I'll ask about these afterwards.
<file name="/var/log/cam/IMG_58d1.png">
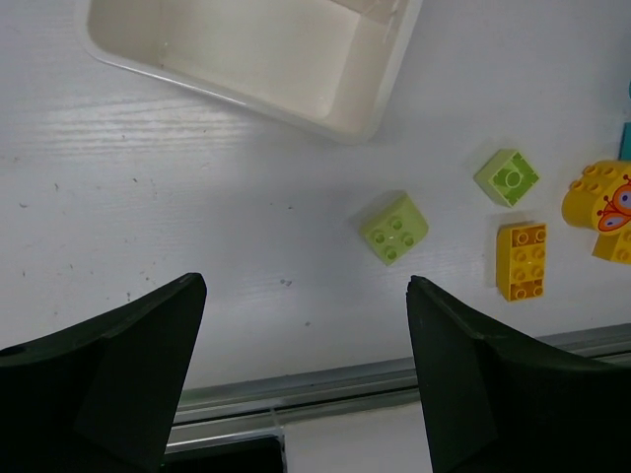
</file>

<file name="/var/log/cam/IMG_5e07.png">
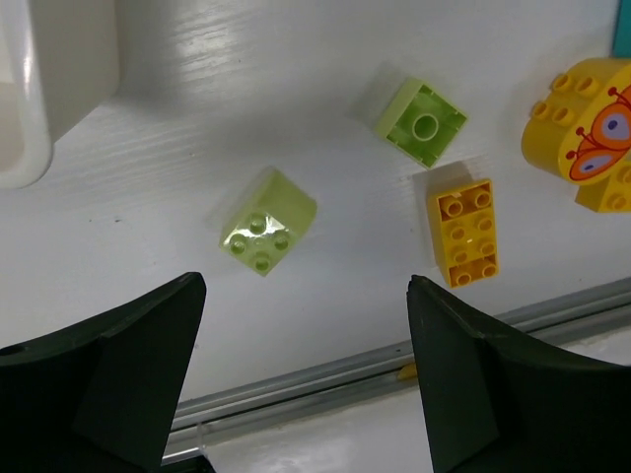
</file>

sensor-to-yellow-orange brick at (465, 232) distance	214 mm
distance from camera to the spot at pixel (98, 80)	145 mm
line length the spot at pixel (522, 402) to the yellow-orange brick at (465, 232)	164 mm
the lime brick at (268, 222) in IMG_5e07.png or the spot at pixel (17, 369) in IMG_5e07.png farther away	the lime brick at (268, 222) in IMG_5e07.png
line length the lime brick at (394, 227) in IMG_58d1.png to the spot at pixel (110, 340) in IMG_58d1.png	228 mm
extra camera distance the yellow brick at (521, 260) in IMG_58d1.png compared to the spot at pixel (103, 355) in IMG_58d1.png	224 mm
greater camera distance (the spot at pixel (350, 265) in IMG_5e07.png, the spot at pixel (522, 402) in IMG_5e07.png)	the spot at pixel (350, 265) in IMG_5e07.png
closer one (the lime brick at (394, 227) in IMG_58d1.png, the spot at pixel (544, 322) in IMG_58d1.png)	the lime brick at (394, 227) in IMG_58d1.png
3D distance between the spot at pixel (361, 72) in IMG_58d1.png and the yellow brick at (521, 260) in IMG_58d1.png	195 mm
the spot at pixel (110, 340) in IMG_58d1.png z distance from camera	86 mm
